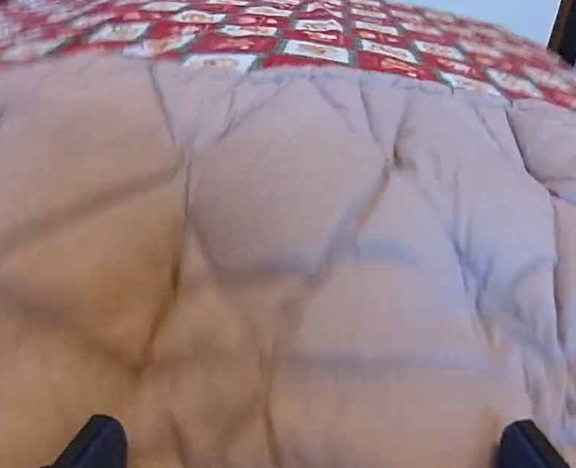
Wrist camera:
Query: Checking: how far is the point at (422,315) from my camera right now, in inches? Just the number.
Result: 4.8
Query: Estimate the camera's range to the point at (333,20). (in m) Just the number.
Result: 0.713
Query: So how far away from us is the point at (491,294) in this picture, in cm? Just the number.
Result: 13.2
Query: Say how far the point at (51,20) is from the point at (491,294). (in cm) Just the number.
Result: 86.6
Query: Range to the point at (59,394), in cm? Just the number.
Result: 10.4
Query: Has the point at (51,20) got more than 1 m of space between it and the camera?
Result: no
